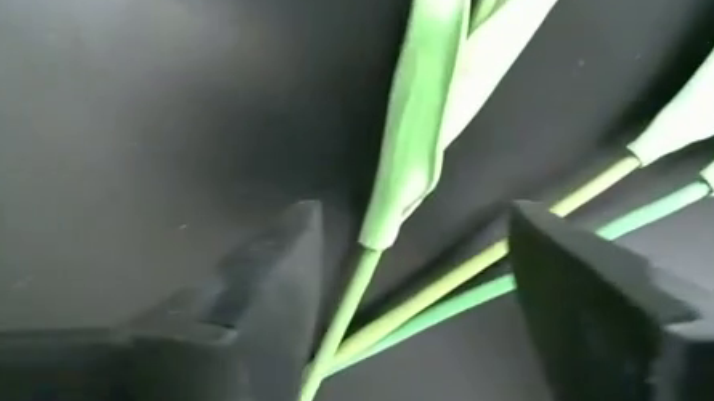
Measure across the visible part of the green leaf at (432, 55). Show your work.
Real size ≈ 1.3 cm
Endpoints: (402, 49), (454, 60)
Size in the image = √((454 - 402)² + (60 - 49)²) = 53 px
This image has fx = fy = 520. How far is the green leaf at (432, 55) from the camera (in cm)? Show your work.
Depth = focal length · real size / size in the image = 520 · 1.3 / 53 = 12.8 cm
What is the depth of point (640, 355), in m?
0.062
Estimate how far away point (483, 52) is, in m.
0.130
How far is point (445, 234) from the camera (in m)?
0.153
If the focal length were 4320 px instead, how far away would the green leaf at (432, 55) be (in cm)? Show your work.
Depth = focal length · real size / size in the image = 4320 · 1.3 / 53 = 106.0 cm
